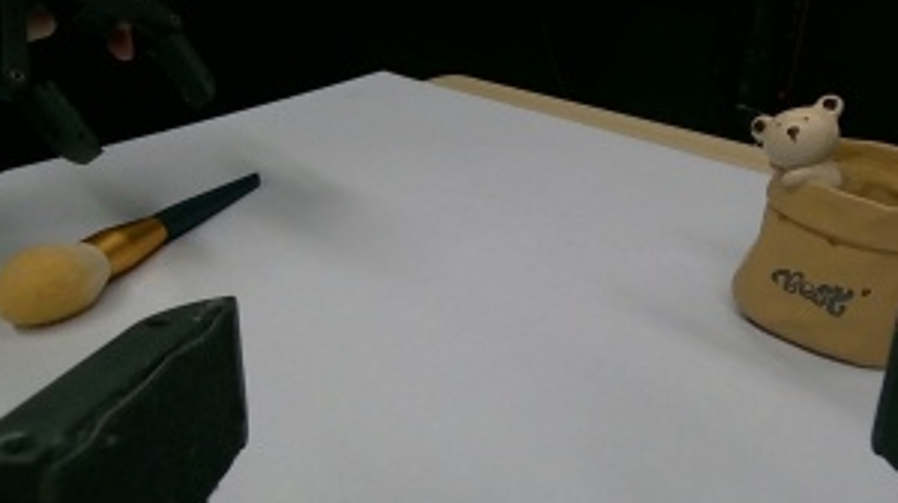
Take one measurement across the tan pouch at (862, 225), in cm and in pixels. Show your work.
True size ≈ 10.0 cm
Endpoints: (816, 352), (892, 147)
Size in pixels = √((892 − 816)² + (352 − 147)²) = 219 px
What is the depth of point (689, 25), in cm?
136.0
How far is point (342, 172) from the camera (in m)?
0.482
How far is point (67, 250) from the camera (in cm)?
32.2
